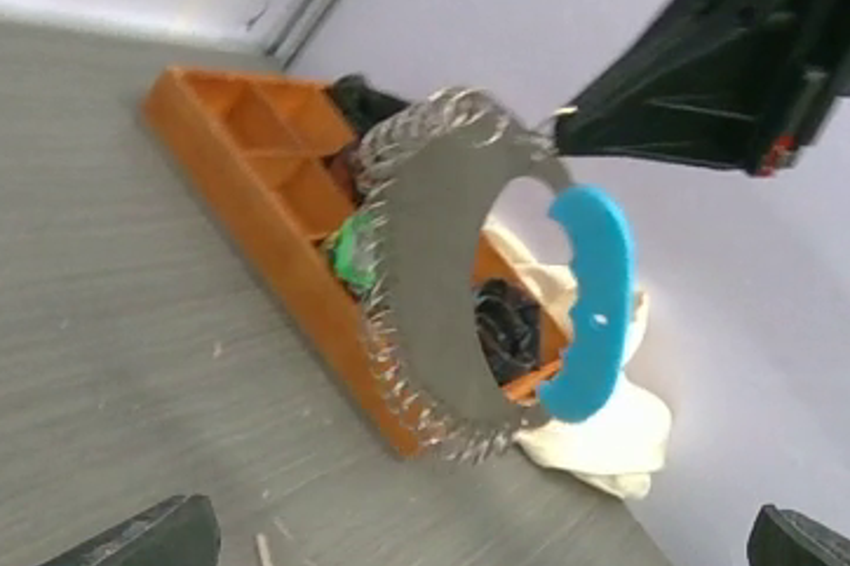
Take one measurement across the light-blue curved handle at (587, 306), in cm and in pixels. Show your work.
Actual size ~ 9.8 cm
Edges: (581, 422), (594, 187)
Apparent size = sqrt((594 - 581)**2 + (422 - 187)**2) = 235 px
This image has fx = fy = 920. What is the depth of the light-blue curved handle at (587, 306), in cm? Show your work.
Distance from the camera = focal length * actual size / apparent size = 920 * 9.8 / 235 = 38.4 cm
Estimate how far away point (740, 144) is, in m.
0.376
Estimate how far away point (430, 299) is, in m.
0.385
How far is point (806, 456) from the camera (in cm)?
85.5
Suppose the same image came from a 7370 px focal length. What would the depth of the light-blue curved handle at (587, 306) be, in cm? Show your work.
Distance from the camera = focal length * actual size / apparent size = 7370 * 9.8 / 235 = 307.3 cm
